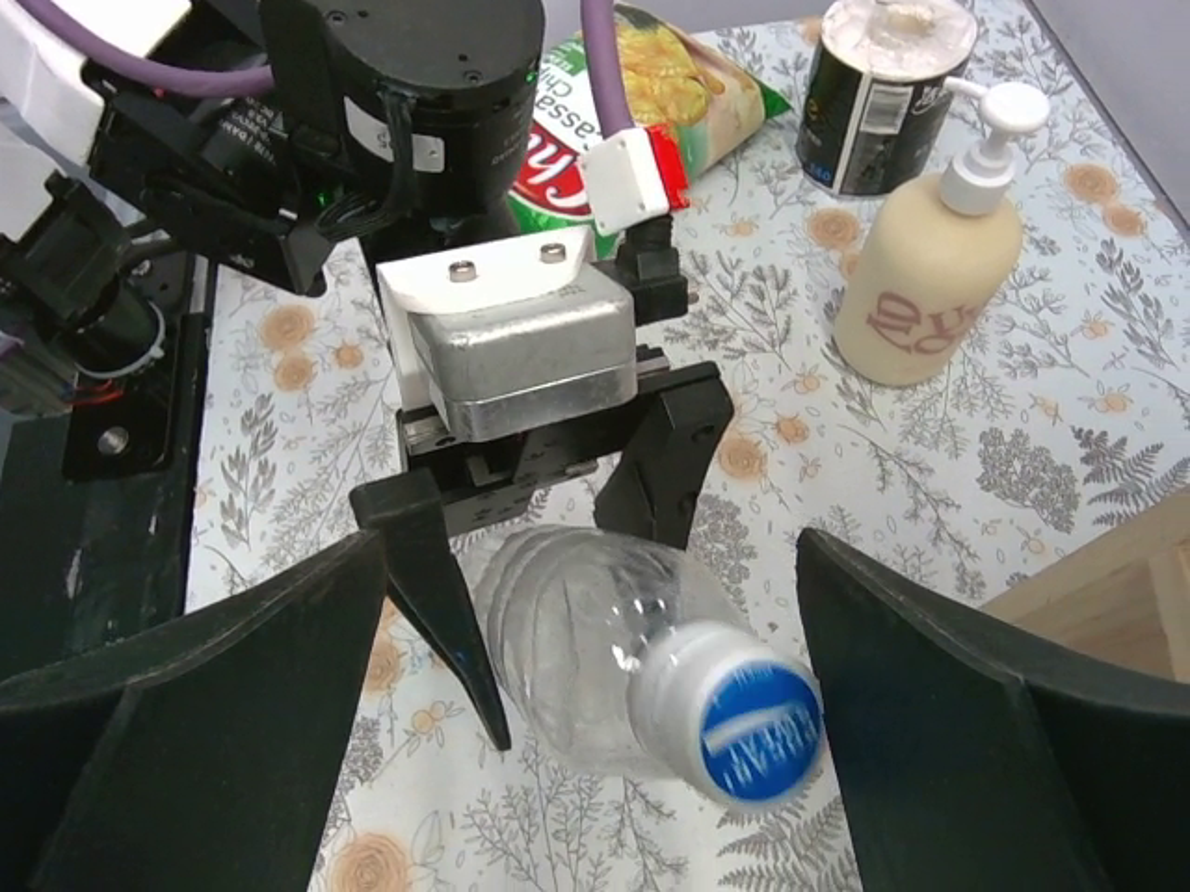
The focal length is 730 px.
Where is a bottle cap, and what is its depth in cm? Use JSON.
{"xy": [726, 710], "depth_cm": 12.3}
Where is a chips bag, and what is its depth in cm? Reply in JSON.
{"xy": [679, 84], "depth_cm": 50.5}
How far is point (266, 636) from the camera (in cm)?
9.6
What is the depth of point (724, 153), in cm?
55.5
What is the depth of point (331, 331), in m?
0.518
